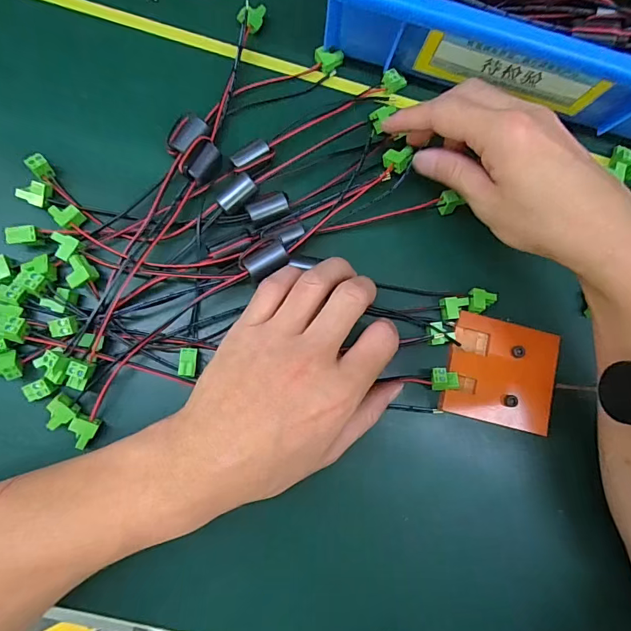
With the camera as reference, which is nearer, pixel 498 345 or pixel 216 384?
pixel 216 384

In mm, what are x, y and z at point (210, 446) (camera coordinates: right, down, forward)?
(-55, 69, 224)

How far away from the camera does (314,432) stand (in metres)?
0.227

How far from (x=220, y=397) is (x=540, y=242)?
198 mm

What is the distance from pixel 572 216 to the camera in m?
0.224

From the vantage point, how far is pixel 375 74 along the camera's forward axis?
1.075ft

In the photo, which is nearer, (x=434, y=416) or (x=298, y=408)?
(x=298, y=408)

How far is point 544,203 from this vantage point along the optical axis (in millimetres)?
230

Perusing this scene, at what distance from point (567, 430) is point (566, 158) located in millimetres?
178

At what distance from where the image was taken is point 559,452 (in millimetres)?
292

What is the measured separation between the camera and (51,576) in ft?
0.688

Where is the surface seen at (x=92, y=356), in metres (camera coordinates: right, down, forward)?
(-0.139, 0.026, 0.266)

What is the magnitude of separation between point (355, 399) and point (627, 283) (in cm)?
15.1

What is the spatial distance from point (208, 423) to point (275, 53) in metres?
0.280

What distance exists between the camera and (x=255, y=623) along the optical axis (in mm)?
254

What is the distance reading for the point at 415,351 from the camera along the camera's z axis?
305 millimetres

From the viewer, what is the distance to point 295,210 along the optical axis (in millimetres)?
306

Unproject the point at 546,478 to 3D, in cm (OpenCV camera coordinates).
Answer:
(15.9, 11.2, 29.5)

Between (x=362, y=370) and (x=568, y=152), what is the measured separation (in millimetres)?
159

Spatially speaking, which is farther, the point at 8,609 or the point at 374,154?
the point at 374,154

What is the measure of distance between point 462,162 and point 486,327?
11.4 cm
